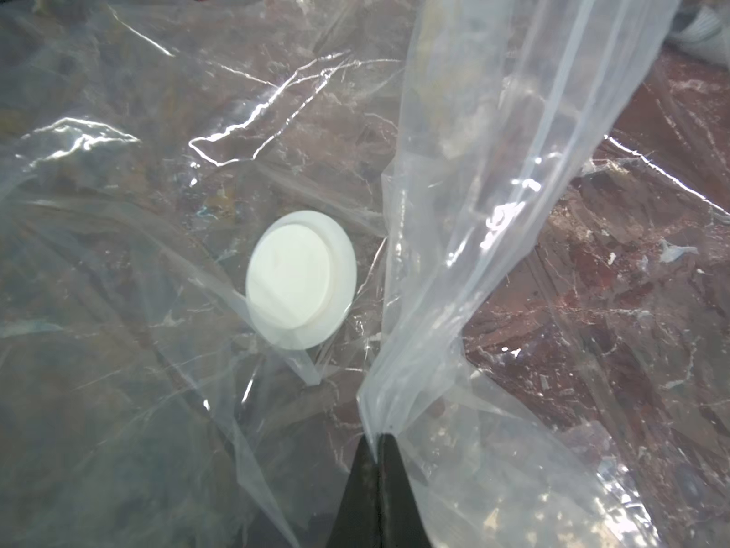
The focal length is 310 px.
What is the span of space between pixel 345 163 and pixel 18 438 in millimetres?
203

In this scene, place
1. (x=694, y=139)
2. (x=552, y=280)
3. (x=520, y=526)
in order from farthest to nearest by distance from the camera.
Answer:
(x=694, y=139)
(x=552, y=280)
(x=520, y=526)

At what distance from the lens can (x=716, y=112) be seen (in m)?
0.204

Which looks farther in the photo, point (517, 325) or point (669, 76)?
point (669, 76)

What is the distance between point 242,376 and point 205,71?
0.623 ft

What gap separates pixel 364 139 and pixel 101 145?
0.528 ft

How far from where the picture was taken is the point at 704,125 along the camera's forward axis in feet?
0.657

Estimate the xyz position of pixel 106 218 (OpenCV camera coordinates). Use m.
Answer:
(-0.145, -0.030, 0.178)

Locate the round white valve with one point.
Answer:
[301,280]

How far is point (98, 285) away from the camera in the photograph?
0.167m

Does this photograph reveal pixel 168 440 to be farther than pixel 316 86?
No

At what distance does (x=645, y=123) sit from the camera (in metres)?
0.201

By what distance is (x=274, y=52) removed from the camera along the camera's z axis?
0.704ft

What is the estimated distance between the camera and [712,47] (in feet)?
0.686

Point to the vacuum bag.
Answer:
(80, 237)

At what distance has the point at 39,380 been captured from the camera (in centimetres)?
15.3

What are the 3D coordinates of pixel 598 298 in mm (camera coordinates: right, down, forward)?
(131, 13, 166)

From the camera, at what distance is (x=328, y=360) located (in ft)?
0.510

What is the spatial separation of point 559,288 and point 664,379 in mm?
65
